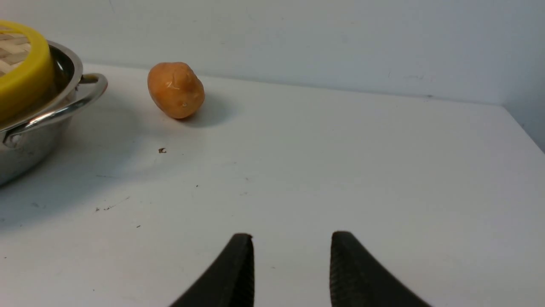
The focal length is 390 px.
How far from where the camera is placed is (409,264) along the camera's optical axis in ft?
1.025

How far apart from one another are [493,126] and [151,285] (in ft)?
1.510

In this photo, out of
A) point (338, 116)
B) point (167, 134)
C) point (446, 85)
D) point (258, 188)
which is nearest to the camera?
point (258, 188)

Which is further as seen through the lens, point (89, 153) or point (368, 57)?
point (368, 57)

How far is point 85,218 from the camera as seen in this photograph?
0.332 metres

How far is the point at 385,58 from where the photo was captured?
54.6 cm

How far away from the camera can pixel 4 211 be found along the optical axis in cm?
33.1

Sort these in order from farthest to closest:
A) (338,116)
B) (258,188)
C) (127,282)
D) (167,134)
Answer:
(338,116), (167,134), (258,188), (127,282)

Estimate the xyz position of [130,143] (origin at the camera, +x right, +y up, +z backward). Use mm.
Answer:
(-165, 18, -426)

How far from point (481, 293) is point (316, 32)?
15.07 inches

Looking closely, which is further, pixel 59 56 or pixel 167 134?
pixel 167 134

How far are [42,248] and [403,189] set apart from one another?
326 millimetres

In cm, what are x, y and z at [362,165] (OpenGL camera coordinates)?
(8.9, -0.6, -42.0)

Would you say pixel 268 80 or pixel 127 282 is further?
pixel 268 80

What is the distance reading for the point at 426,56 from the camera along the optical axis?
53.9 cm

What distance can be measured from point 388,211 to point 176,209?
19.4cm

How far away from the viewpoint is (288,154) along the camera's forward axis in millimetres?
430

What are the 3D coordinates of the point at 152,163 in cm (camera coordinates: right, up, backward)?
(-13.3, -0.3, -39.9)

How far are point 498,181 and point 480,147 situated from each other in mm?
65

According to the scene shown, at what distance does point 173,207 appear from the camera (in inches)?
13.75

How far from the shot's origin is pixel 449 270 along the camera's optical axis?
310mm

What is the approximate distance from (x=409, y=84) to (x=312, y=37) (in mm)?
157

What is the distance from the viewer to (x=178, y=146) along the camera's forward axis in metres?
0.427
